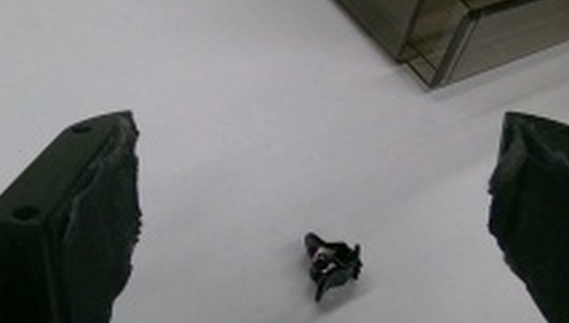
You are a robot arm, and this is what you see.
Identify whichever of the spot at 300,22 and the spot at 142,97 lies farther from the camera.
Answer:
That would be the spot at 300,22.
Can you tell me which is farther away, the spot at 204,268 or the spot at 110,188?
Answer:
It would be the spot at 204,268.
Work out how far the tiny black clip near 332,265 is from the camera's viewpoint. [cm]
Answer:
Maybe 13.8 cm.
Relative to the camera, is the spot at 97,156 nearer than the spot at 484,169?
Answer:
Yep
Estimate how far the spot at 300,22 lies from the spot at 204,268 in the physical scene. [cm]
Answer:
I get 10.2 cm.
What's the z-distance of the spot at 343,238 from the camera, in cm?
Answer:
Roughly 15.3 cm from the viewpoint.
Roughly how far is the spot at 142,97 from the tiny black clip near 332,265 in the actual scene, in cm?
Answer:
Estimated: 7.8 cm.
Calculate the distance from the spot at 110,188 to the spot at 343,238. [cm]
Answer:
My estimate is 8.1 cm.
